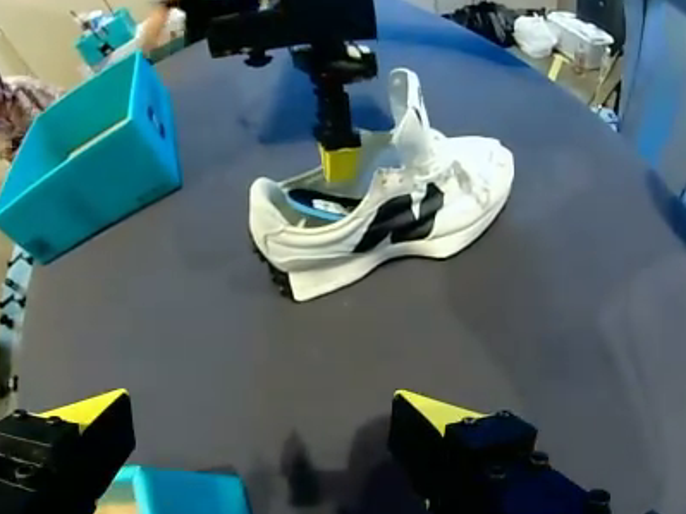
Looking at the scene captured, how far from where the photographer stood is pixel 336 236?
0.306 meters

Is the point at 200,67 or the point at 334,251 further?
the point at 200,67

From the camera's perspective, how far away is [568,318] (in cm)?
30.5

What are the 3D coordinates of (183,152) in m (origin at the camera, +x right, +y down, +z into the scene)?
(-0.264, -0.180, 0.553)

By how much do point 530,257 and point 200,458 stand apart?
382 mm

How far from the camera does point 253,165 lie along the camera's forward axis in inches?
19.43

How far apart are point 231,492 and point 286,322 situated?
0.173 meters

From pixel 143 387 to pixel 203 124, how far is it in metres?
0.465

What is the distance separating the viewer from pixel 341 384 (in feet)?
1.023

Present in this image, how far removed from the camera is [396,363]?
0.315 meters

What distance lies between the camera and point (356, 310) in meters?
0.350

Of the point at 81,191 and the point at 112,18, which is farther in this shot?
the point at 112,18

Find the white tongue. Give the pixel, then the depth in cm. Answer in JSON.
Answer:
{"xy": [408, 122], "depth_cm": 25.7}

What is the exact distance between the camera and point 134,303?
0.396 meters

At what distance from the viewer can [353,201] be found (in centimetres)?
34.8

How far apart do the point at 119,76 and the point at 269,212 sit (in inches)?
24.49

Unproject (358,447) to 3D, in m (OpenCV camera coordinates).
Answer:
(0.020, 0.160, 0.278)

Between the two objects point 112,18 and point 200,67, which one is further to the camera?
point 112,18
